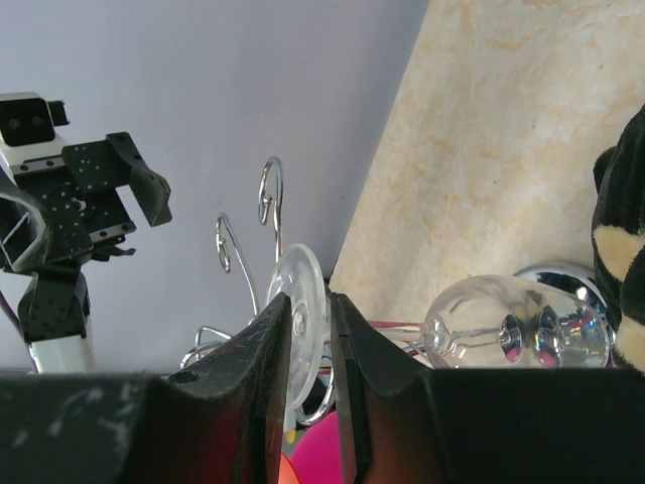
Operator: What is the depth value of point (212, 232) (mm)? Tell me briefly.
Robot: Depth: 763 mm.
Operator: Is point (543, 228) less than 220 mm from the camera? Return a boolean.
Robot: false
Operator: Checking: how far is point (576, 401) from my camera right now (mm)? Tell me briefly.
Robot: Roughly 33 mm.
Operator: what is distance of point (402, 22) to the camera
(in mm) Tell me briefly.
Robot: Point (402, 22) sits about 667 mm away.
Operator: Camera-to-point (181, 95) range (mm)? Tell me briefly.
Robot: Approximately 615 mm.
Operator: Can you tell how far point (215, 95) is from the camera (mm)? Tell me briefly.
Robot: Point (215, 95) sits about 631 mm away.
